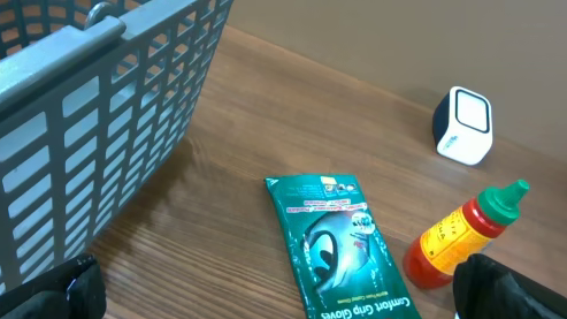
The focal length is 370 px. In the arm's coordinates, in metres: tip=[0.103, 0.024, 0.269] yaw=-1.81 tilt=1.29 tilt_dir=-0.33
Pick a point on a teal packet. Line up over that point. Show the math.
Teal packet: pixel (357, 301)
Going straight down, the gripper lands: below the image
Offset right in the image: about 0.172 m
Offset up in the image: about 0.129 m
Image right, in the arm's axes = (cos(yaw), sin(yaw)) = (cos(-1.81), sin(-1.81)) = (-0.237, -0.972)
Image up, in the arm's axes = (-sin(yaw), cos(yaw)) = (0.972, -0.237)
Move = offset right * image right + offset up * image up = 0.172 * (-0.237, -0.972) + 0.129 * (0.972, -0.237) = (0.085, -0.198) m
New position = tip + move = (0.103, 0.024) + (0.085, -0.198) = (0.188, -0.174) m
Length of the move = sqrt(0.085^2 + (-0.198)^2) = 0.215 m
Lined up before the move (within 0.02 m)? 0.215 >= 0.02, so no
